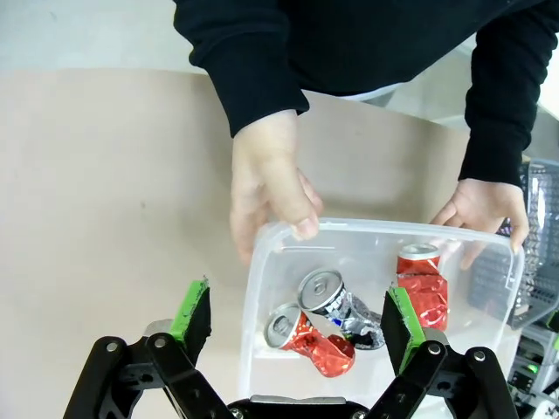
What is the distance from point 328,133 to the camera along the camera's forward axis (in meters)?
0.43

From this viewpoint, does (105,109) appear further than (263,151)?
Yes

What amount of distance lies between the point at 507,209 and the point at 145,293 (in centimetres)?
46.2

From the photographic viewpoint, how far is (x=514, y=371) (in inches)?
52.15

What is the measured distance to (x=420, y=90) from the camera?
144.5 centimetres

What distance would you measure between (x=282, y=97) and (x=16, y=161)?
1.197ft

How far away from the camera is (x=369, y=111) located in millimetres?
444

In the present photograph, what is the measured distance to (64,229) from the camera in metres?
0.34

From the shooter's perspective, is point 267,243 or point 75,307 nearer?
point 267,243

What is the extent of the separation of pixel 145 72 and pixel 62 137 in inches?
5.45

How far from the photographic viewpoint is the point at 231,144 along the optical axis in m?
0.40

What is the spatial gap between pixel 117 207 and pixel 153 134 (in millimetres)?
102

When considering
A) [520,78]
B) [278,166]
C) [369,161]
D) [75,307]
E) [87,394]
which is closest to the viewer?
[87,394]

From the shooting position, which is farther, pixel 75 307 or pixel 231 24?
pixel 75 307

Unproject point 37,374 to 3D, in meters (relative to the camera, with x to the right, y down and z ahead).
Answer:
(-0.371, 0.246, 0.338)

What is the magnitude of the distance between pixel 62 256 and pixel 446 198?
23.71 inches

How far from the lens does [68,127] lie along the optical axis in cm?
33.5

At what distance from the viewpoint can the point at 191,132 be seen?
38.1cm

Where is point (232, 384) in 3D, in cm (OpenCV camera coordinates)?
(-6.9, 25.4, 42.2)

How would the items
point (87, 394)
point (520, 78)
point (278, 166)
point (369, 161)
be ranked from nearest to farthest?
point (87, 394)
point (278, 166)
point (520, 78)
point (369, 161)

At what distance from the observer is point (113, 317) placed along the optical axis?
370 millimetres

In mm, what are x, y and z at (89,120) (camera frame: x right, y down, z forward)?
(-243, -121, 343)

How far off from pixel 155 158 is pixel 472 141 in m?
0.40
